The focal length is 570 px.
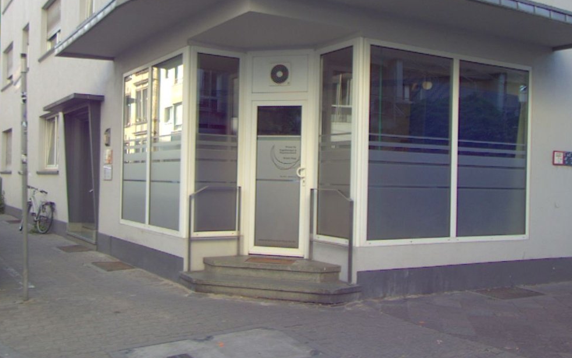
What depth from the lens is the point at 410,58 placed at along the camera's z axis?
29.5ft

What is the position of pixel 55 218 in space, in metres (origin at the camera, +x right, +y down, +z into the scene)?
(-5.29, 0.88, 12.59)

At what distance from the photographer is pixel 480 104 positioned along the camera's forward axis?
839 centimetres

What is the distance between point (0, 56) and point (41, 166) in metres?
7.58

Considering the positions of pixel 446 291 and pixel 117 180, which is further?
pixel 117 180

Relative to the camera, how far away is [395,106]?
1179 centimetres

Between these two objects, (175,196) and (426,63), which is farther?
(426,63)

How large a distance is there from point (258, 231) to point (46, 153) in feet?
30.3

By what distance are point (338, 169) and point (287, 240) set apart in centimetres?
117

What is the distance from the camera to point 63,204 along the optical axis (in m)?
12.1

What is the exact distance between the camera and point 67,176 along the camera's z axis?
1176cm

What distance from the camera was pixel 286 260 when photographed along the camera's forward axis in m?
7.43

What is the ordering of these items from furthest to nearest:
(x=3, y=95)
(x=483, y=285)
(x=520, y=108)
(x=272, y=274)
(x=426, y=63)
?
(x=3, y=95), (x=426, y=63), (x=520, y=108), (x=483, y=285), (x=272, y=274)

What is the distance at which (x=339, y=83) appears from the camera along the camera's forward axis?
10.1 m

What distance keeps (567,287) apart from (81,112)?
29.7 feet

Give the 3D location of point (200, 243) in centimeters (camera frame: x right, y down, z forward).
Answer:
(-114, 82, 746)

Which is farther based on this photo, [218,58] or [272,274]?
[218,58]

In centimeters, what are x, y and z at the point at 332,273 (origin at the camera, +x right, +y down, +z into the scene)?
(55, 111, 718)

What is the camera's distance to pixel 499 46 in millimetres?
8419

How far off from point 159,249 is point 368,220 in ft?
9.40

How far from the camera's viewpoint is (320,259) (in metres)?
7.41

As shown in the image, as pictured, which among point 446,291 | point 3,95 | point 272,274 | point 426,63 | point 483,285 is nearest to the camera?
point 272,274

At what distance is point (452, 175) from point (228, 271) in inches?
127
